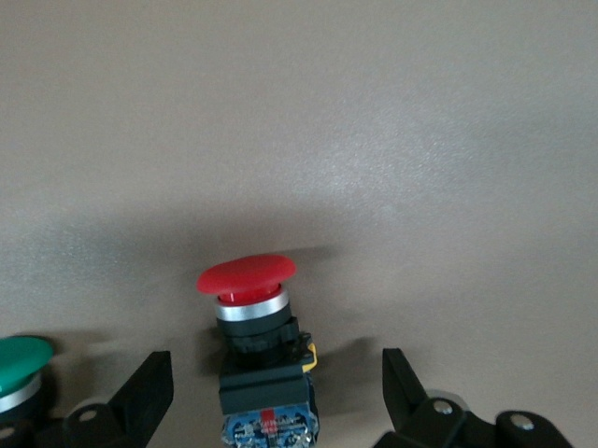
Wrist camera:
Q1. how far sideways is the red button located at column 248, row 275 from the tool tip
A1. Left 0.4in.

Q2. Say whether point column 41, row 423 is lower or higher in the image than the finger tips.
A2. Lower.

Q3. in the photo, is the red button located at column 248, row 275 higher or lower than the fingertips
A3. Higher.

